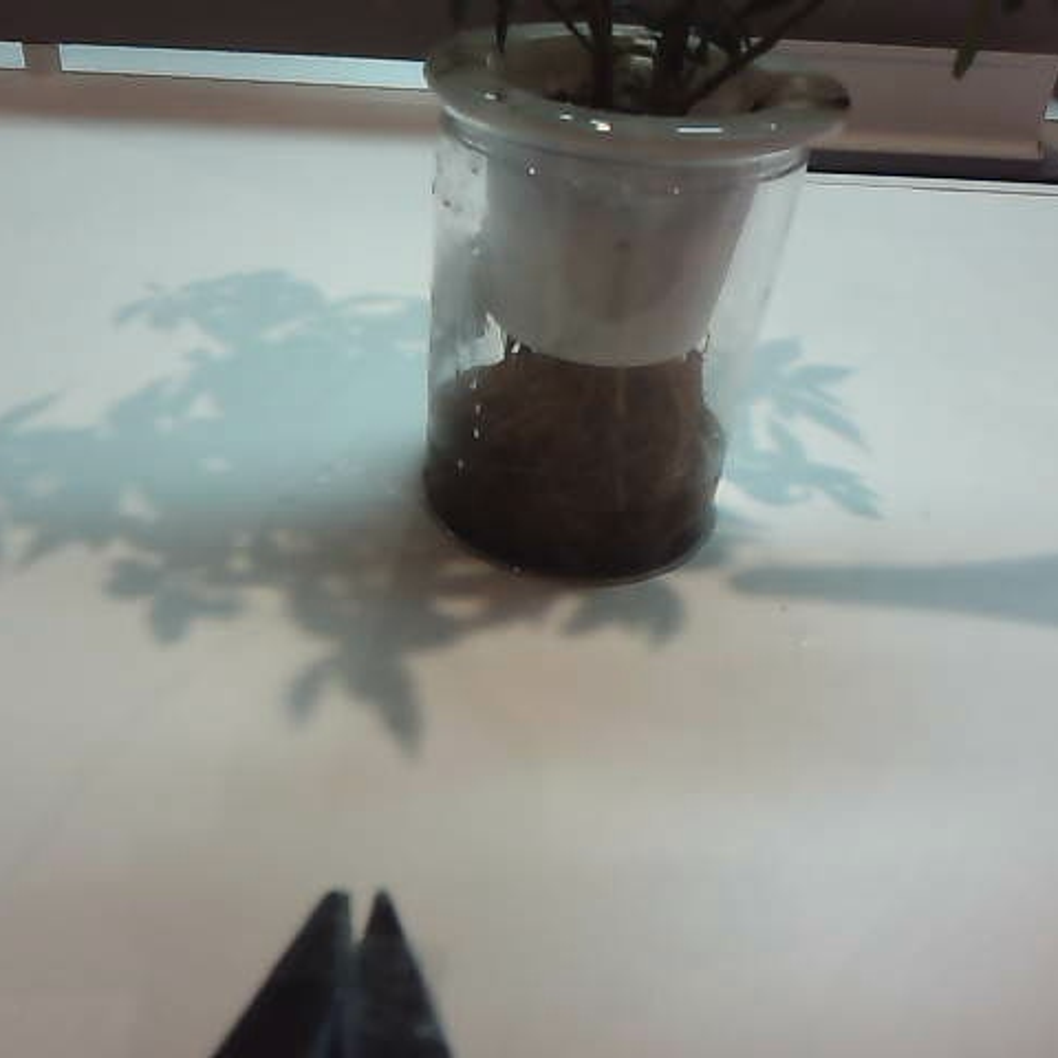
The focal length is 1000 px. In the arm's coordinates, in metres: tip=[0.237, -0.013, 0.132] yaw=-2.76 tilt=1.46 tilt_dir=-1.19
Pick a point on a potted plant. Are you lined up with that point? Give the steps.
Potted plant: pixel (602, 333)
Going straight down, the gripper lands: below the picture
Error right in the picture ≈ 0.050 m
Error up in the picture ≈ 0.205 m
Picture right, in the arm's axes = (cos(yaw), sin(yaw)) = (cos(-2.76), sin(-2.76)) = (-0.928, -0.372)
Picture up, in the arm's axes = (-sin(yaw), cos(yaw)) = (0.372, -0.928)
Move = error right * picture right + error up * picture up = 0.050 * (-0.928, -0.372) + 0.205 * (0.372, -0.928) = (0.030, -0.209) m
Goal = tip + move = (0.237, -0.013) + (0.030, -0.209) = (0.267, -0.222) m
Length of the move = sqrt(0.030^2 + (-0.209)^2) = 0.211 m
Lined up (within 0.02 m)? 0.211 >= 0.02, so no
